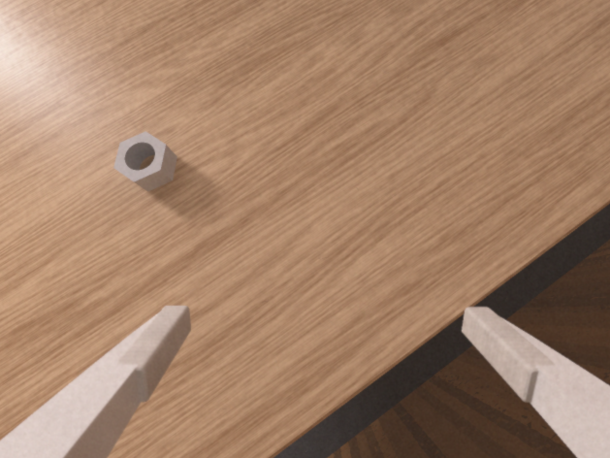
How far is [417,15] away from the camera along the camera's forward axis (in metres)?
0.243

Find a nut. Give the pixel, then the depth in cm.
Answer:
(138, 153), 21.5 cm

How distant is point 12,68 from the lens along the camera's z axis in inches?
9.94

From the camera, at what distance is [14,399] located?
0.185 m

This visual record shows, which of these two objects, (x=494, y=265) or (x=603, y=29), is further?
(x=603, y=29)

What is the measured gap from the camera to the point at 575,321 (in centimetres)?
75.4

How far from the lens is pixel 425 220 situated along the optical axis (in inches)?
7.84

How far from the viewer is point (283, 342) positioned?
0.185 meters

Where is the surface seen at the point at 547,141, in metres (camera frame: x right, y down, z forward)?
(0.163, -0.059, 0.209)

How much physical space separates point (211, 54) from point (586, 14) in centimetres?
28.6

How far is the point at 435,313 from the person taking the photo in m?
0.184

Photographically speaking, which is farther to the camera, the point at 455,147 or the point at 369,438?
the point at 369,438

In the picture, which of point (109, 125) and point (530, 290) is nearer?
point (109, 125)

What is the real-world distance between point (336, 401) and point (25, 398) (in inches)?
7.26

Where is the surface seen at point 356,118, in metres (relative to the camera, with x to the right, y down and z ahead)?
(0.037, -0.079, 0.222)

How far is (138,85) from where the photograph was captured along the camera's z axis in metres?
0.240

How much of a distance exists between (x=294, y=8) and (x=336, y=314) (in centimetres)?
24.1

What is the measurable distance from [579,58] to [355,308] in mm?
242
